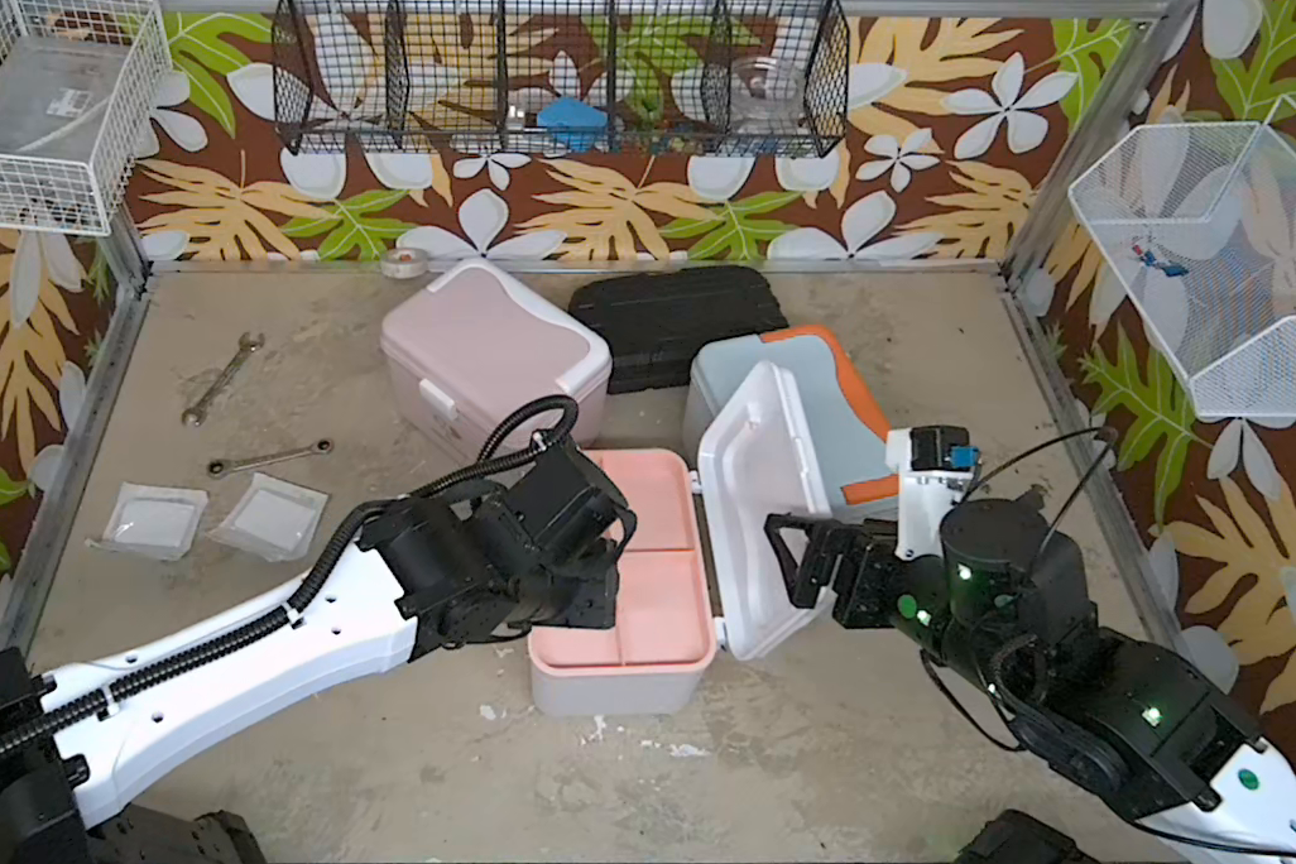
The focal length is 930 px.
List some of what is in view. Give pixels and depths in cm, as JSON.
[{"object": "large steel wrench", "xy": [191, 416], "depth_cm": 108.3}, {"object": "black plastic case", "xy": [649, 344], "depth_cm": 98.2}, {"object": "small steel wrench", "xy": [216, 470], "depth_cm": 103.7}]
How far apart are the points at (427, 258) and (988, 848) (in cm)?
89.7
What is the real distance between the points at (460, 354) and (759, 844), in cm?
52.3
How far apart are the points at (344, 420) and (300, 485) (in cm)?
10.5
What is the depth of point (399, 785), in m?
0.833
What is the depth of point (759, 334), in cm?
95.7
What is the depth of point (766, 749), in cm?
85.2
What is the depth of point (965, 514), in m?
0.550
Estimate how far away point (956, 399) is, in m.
1.104
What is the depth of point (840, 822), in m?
0.813
